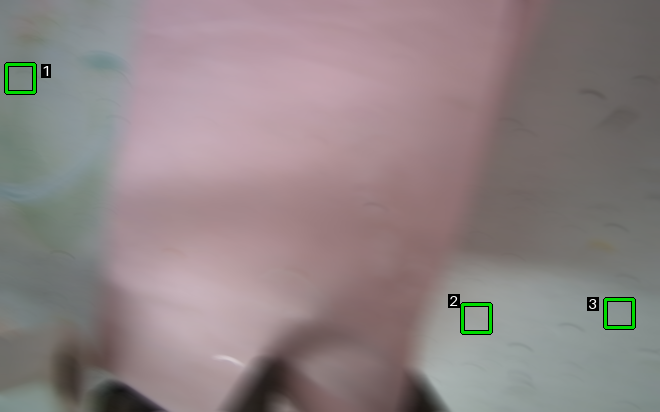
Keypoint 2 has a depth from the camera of 134 mm.
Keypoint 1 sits 299 mm from the camera.
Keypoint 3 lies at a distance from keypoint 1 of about 522 mm.
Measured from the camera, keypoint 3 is 113 mm away.
